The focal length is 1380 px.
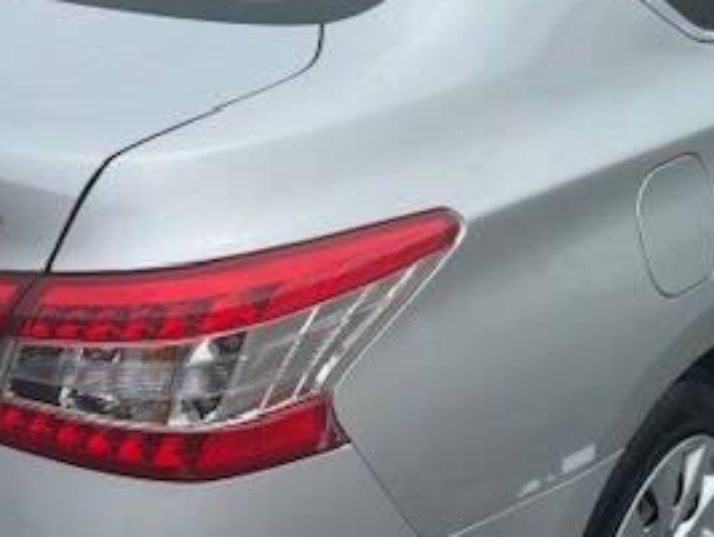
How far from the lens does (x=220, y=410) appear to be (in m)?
1.45

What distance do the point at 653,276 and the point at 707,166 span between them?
0.74 feet

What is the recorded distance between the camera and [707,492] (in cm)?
232

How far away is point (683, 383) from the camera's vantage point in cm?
213

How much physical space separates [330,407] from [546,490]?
1.38 feet

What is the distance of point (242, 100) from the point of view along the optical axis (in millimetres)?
1585

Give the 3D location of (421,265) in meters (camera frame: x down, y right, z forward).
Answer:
(0.00, 0.07, 1.58)

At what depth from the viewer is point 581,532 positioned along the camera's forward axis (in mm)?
1894

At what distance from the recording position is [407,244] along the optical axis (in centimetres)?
157

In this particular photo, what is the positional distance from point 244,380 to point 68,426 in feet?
0.63

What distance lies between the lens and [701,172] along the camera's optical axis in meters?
2.02

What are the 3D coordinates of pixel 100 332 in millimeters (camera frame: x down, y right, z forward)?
(66, -265, 1420)

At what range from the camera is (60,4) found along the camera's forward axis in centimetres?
188

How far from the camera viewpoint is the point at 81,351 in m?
1.43

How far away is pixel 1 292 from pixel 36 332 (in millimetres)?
59

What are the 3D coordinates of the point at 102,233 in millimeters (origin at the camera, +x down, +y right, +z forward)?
(-36, -263, 1427)
